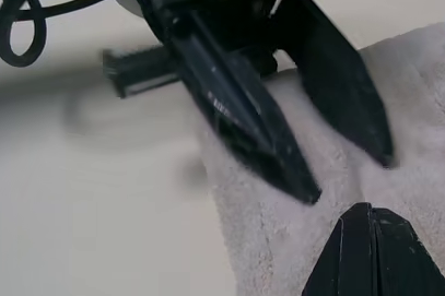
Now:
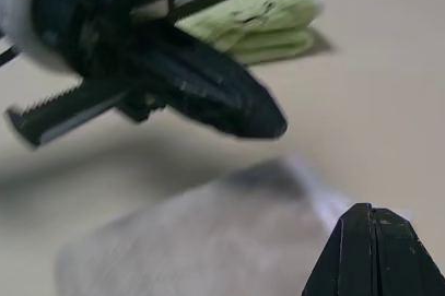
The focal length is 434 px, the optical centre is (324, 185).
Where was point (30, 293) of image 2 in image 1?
[159, 157]
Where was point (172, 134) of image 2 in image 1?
hidden
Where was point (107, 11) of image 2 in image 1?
moved
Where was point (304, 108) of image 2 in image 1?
out of view
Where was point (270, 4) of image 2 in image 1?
out of view
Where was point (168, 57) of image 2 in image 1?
moved
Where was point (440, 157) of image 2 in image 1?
out of view
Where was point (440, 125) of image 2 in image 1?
out of view
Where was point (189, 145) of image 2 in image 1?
hidden
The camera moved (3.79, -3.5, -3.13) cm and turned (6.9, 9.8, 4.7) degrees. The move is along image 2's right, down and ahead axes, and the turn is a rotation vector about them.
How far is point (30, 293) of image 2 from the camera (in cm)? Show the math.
In image 1: (159, 157)
Lens distortion: small
With the camera's turn undone = (159, 157) rotated by (-6.9, -9.8, -4.7) degrees = (67, 227)
Disparity in y = 227 - 293 = -66 px
Pixels from centre = 227 - 185 = 42 px
Depth = (focal length · move down - pixels from centre · move ahead) / disparity = (434 · (-3.5) - 42 · (-3.13)) / (-66) = (-1519 - (-131.46)) / (-66) = -1387.54 / (-66) = 21.0 cm
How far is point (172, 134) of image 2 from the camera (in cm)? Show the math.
In image 1: hidden, so can't triangulate
Estimated depth ≈ 31.2 cm
